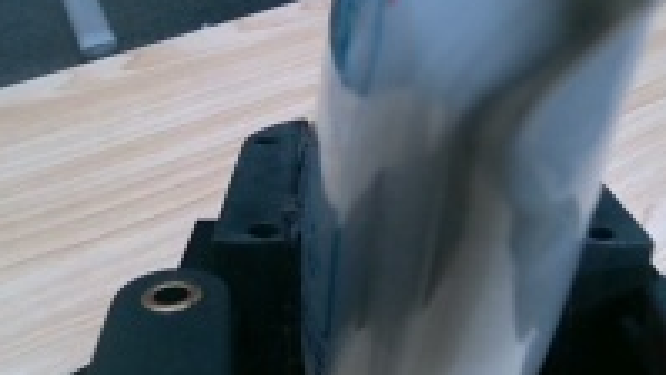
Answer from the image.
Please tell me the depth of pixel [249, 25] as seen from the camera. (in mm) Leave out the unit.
451

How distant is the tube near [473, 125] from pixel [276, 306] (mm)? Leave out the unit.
36

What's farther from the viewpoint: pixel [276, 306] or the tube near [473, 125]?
pixel [276, 306]

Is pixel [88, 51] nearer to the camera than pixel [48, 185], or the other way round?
pixel [48, 185]

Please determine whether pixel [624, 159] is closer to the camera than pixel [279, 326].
no

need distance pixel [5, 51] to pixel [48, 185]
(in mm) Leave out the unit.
1190

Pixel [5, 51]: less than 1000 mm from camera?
no

